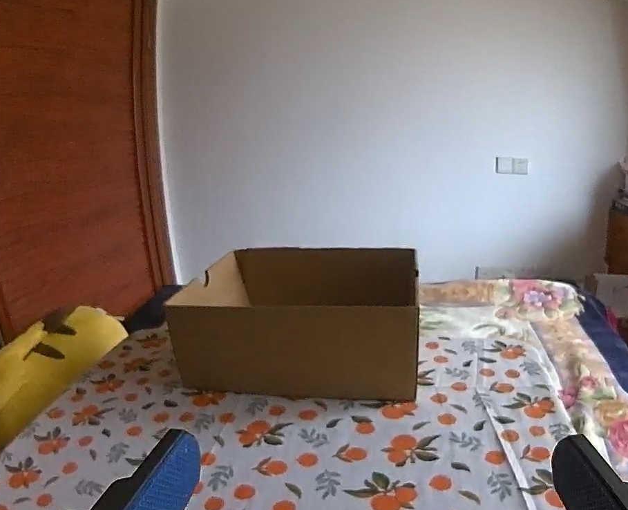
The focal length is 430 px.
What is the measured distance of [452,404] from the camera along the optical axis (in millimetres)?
452

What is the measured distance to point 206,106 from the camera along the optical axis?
2264 mm

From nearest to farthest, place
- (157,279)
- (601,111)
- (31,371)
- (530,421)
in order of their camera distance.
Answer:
(530,421) → (31,371) → (157,279) → (601,111)

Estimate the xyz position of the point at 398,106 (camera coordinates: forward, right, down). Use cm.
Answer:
(205.7, 41.0, -77.0)

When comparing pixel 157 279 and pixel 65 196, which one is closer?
pixel 65 196

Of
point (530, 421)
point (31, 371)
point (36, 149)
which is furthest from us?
point (36, 149)

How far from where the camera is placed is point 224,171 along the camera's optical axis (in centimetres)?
234.5

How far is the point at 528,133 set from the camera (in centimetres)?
194.0

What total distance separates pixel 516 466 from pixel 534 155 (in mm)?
2014

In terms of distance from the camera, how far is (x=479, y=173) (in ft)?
6.75

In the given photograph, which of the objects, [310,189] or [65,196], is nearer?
[65,196]

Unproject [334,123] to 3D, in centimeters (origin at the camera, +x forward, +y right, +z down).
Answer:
(215.2, 8.9, -68.9)

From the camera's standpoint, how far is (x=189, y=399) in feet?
1.67

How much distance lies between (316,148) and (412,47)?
734 millimetres

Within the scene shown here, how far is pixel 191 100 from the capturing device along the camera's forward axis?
2.27 metres

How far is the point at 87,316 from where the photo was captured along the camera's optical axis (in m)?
0.82

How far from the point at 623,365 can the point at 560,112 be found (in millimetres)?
1521

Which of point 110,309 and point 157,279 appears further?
point 157,279

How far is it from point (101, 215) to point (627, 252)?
2.26m

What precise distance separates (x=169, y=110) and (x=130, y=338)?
197.7cm

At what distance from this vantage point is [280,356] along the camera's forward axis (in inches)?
18.90

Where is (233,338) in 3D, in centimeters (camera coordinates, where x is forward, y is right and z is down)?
(48.4, -9.5, 9.5)

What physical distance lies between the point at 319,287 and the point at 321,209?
5.338 ft
